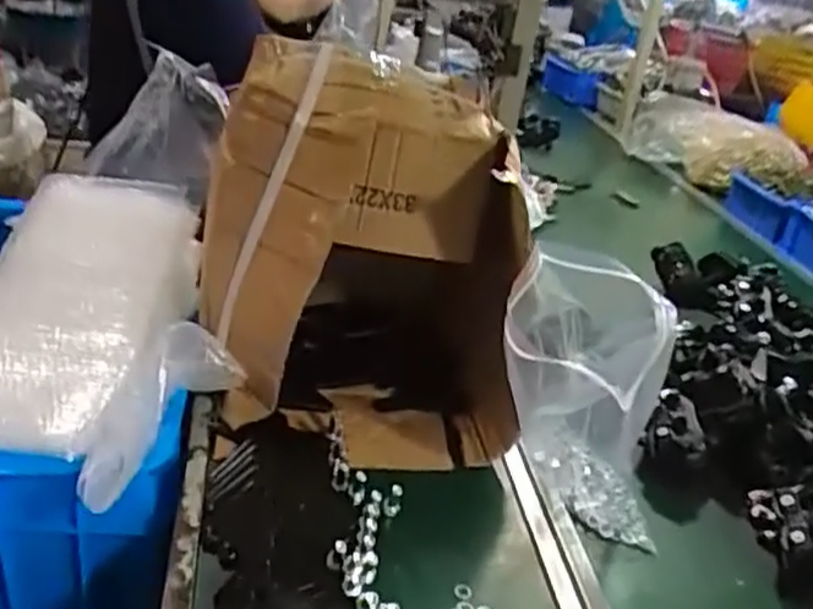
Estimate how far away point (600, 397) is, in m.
0.604
